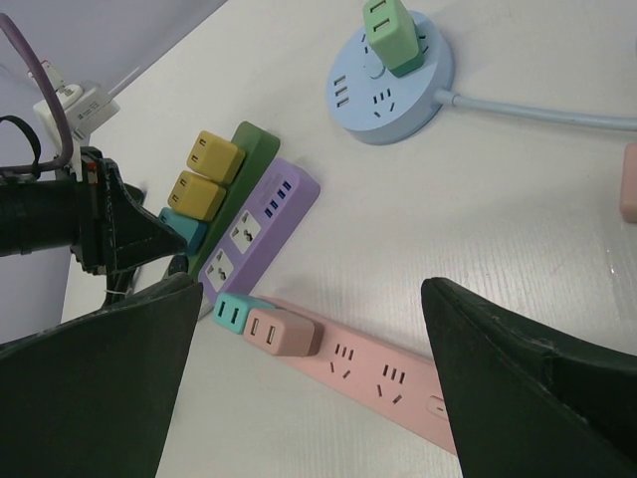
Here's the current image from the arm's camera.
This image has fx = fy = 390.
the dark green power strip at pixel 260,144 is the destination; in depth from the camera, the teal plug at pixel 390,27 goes farther
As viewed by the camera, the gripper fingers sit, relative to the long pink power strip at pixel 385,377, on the left.
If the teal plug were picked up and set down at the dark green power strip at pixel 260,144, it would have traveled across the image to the left.
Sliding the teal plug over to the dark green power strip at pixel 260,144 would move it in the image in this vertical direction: down.
